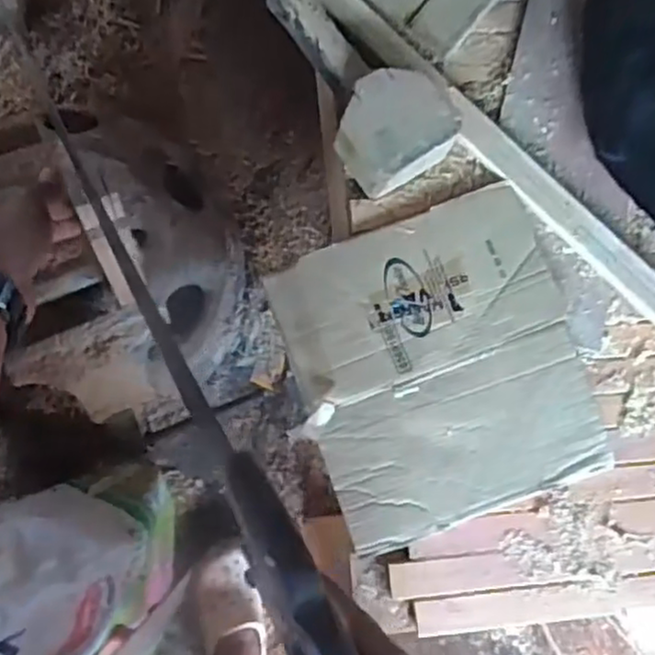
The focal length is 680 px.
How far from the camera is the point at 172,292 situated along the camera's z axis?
3.485 feet

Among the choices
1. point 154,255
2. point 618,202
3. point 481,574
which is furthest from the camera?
point 154,255

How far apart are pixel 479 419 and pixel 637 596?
30.2 cm

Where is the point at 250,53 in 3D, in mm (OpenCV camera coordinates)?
(-155, -544, 1372)

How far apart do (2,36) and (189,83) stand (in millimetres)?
368

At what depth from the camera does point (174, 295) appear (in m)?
1.067

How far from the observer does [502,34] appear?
3.156 ft

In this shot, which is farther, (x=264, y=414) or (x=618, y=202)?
(x=264, y=414)

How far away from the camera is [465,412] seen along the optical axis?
85.4 cm

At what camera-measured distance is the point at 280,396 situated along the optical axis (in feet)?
4.159

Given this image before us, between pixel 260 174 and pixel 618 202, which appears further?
pixel 260 174

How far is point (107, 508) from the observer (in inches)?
34.66

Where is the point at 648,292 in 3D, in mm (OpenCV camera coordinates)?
(418, -44, 910)

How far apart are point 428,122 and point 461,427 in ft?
1.248

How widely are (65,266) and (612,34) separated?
0.741m

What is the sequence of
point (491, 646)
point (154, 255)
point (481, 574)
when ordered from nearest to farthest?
point (481, 574) < point (154, 255) < point (491, 646)

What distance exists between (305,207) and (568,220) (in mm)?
570

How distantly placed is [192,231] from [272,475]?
47.4 centimetres

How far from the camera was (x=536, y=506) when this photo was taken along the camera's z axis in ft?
2.790

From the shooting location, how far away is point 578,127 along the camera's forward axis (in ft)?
3.098

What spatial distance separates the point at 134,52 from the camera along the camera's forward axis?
4.455ft

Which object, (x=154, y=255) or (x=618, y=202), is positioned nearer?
(x=618, y=202)

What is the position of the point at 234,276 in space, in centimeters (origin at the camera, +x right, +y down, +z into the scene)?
(-17.6, -9.5, 127.6)
